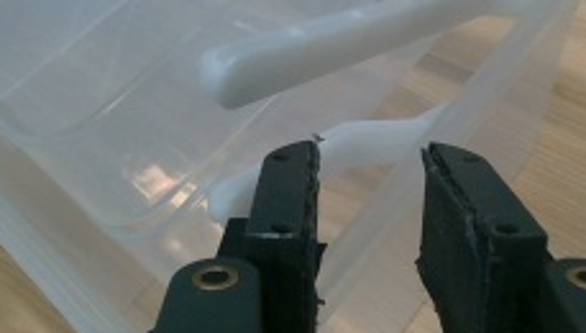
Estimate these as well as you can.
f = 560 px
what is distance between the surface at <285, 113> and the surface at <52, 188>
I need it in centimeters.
11.5 cm
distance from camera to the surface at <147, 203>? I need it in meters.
0.255 m
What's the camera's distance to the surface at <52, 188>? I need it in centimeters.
26.9 cm
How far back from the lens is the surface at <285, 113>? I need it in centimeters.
26.5 cm
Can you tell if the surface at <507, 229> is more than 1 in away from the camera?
Yes
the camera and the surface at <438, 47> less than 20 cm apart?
No
